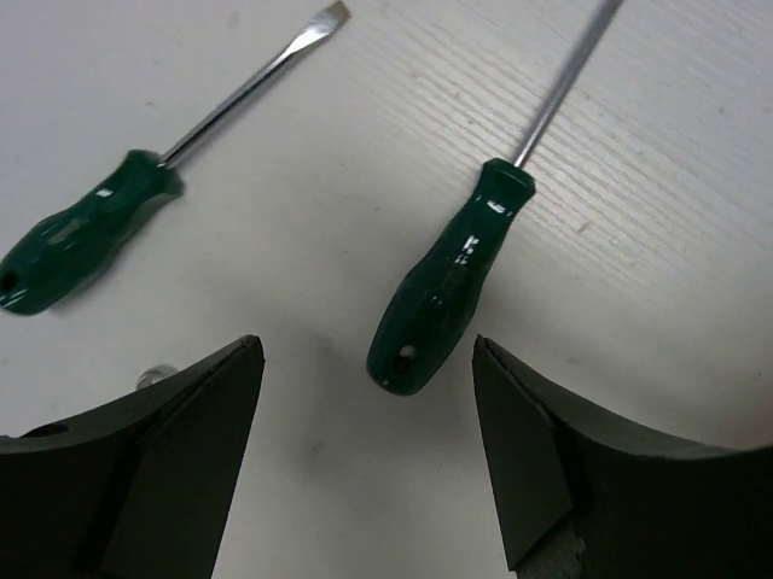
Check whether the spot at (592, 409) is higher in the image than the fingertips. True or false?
False.
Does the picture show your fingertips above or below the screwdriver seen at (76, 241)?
The fingertips appear below the screwdriver seen at (76, 241) in the picture.
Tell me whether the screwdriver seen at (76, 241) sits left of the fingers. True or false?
True
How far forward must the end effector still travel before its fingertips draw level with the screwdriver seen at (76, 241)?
Looks like 0.060 m.
